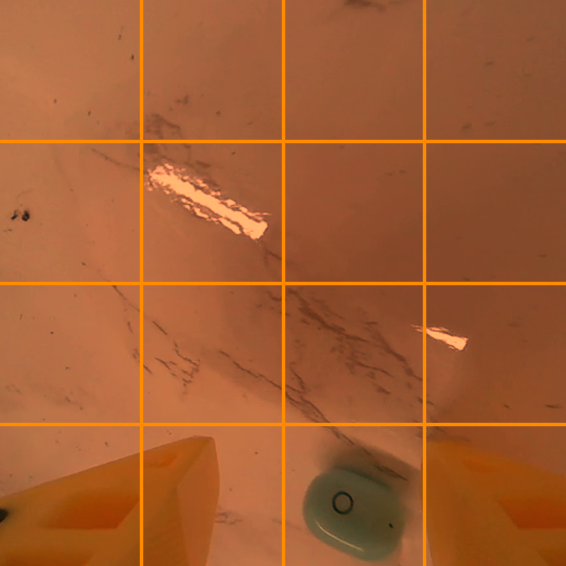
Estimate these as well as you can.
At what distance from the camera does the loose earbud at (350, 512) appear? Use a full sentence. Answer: The loose earbud at (350, 512) has a depth from the camera of 9.7 centimeters.
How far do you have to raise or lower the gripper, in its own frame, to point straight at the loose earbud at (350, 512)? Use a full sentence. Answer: To bring the jaws onto the loose earbud at (350, 512) vertically in the wrist view, the gripper should travel 1.3 centimeters down.
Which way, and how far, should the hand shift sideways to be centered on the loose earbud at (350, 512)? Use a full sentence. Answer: To be in line with the loose earbud at (350, 512), the fingertips should slide 0.5 centimeters right.
